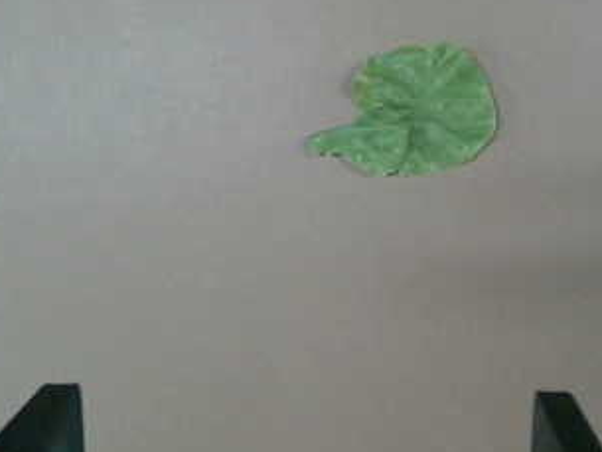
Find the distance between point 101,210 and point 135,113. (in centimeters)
8.4
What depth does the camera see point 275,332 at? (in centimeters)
63.7
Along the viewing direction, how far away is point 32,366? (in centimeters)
66.0
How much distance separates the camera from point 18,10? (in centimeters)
62.7
